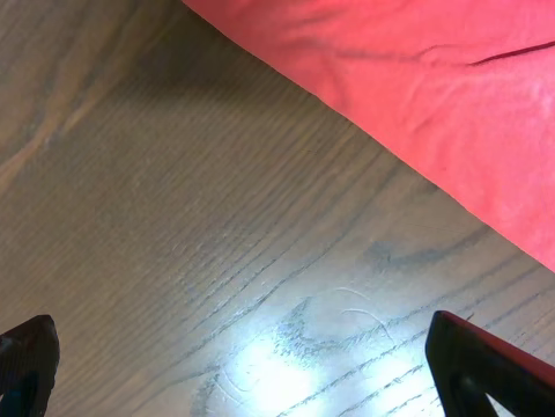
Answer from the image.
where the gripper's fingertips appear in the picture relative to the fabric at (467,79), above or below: Below
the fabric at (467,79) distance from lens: 21.1 centimetres
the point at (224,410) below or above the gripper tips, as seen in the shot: Below
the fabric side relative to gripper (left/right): Right
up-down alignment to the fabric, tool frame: Up by 4.9 centimetres
